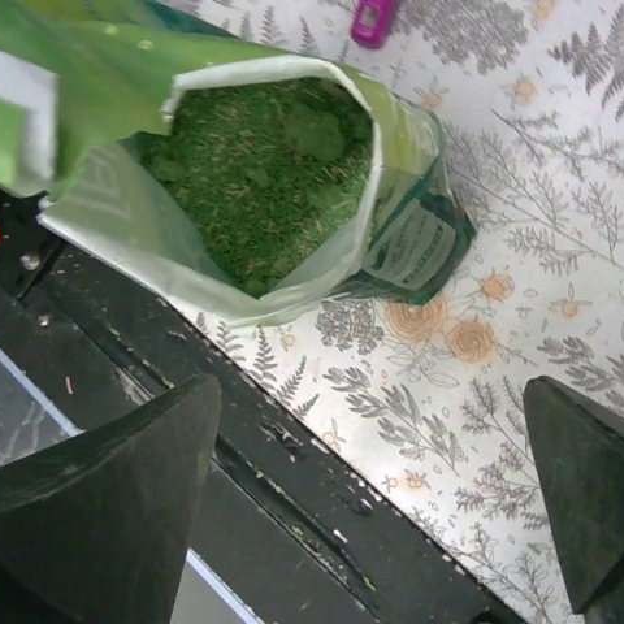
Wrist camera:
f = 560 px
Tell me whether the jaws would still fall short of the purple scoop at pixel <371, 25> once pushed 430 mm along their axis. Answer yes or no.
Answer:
no
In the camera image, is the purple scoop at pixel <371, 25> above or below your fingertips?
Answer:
The purple scoop at pixel <371, 25> appears above the fingertips in the camera image.
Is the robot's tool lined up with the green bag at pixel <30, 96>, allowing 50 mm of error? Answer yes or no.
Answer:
no
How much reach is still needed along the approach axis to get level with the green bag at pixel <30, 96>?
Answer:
44 mm or so.
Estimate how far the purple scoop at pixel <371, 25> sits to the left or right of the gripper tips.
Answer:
Approximately 2 mm to the left.
